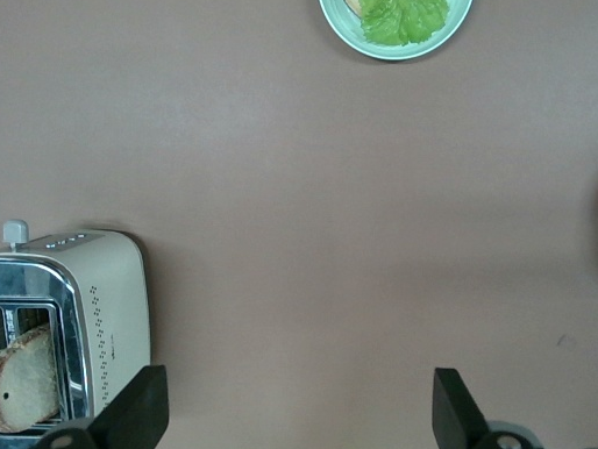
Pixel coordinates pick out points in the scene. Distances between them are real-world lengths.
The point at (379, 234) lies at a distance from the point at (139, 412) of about 0.522 m.
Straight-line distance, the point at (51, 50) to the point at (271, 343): 0.510 m.
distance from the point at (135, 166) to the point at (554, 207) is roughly 0.585 m
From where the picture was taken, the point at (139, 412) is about 0.132 m away.
